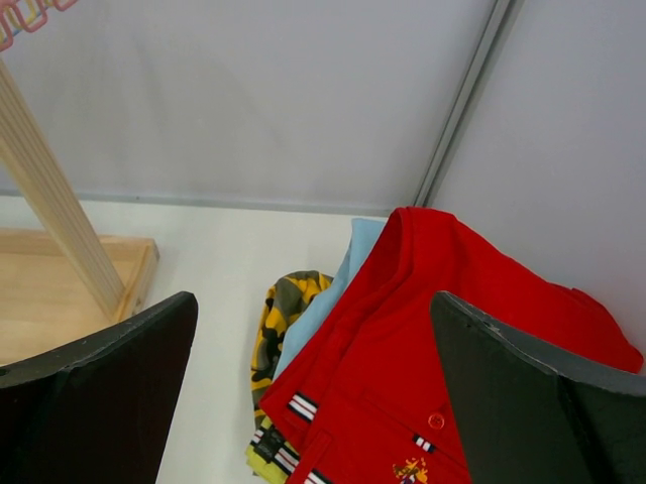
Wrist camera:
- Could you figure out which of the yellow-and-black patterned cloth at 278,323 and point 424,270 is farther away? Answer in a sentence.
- In this photo, of the yellow-and-black patterned cloth at 278,323 and point 424,270, the more distant one is the yellow-and-black patterned cloth at 278,323.
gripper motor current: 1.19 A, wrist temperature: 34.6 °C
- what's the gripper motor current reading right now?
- 1.19 A
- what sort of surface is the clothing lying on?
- a plain white surface
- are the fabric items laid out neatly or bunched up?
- bunched up in a pile
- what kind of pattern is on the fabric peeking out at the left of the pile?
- camouflage
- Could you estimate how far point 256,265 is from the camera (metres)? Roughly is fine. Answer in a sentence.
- The z-distance from the camera to point 256,265 is 0.70 meters.
